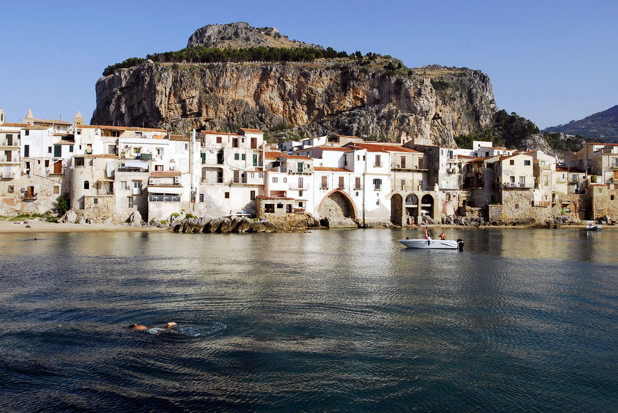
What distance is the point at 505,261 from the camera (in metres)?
32.1

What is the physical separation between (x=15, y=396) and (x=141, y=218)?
4384 cm

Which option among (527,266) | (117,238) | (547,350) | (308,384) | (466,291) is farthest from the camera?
(117,238)

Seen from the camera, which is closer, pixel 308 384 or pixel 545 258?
pixel 308 384

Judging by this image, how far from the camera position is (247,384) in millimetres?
11166

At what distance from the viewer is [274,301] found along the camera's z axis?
1888cm

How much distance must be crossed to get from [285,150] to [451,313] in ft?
200

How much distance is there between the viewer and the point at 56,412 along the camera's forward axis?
9711 mm

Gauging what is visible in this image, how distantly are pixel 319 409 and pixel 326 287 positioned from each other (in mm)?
11786

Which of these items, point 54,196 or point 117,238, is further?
point 54,196

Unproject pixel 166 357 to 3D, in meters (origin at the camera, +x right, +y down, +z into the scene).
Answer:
(-3.79, 4.01, 12.73)

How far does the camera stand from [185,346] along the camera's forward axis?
13.6m

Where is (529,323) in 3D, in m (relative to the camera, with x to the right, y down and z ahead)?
(7.68, 4.05, 16.90)

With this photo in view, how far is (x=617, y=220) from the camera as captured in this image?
71.8 metres

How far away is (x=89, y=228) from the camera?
159 ft

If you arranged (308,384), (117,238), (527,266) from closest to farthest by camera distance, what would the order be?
(308,384)
(527,266)
(117,238)

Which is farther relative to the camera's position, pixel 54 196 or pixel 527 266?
pixel 54 196

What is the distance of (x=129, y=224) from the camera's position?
170 ft

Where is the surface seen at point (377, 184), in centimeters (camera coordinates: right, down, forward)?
(889, -281, 6241)

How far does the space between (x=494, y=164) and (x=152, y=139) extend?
46237 millimetres

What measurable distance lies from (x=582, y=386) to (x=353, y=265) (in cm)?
1757

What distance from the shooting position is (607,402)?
10.8 m

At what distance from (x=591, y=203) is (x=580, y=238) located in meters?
24.2
